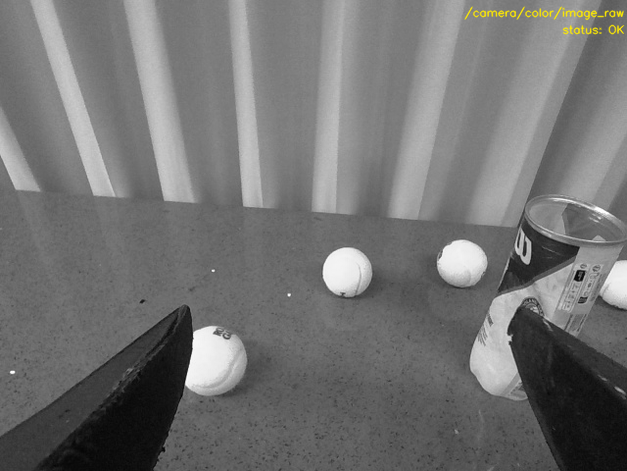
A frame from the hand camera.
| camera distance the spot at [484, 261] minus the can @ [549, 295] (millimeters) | 230 |
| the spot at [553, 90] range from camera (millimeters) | 594 |
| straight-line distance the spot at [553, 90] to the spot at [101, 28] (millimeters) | 712 |
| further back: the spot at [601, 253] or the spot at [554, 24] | spot at [554, 24] |
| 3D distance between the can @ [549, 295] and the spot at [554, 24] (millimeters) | 448 |
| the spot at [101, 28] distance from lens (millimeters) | 615 |
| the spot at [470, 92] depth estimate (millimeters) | 625 |
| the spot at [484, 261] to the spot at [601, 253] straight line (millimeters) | 262 |
